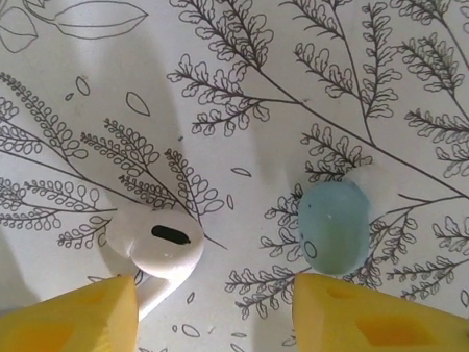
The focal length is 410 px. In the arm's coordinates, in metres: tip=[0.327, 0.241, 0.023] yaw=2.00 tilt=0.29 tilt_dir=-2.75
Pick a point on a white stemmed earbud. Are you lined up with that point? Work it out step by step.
White stemmed earbud: at (162, 240)
Going straight down, the gripper lands at: (214, 274)
Gap right in the image ≈ -0.012 m
Gap up in the image ≈ 0.012 m
Image right, in the arm's axes = (cos(yaw), sin(yaw)) = (cos(2.00), sin(2.00)) = (-0.416, 0.909)
Image up, in the arm's axes = (-sin(yaw), cos(yaw)) = (-0.909, -0.416)
Move = gap right × image right + gap up × image up = -0.012 × (-0.416, 0.909) + 0.012 × (-0.909, -0.416) = (-0.006, -0.016) m
New position = tip + move = (0.327, 0.241) + (-0.006, -0.016) = (0.321, 0.225) m
Distance to move = √((-0.006)² + (-0.016)²) = 0.017 m
Lined up (within 0.02 m)? 0.017 < 0.02, so yes
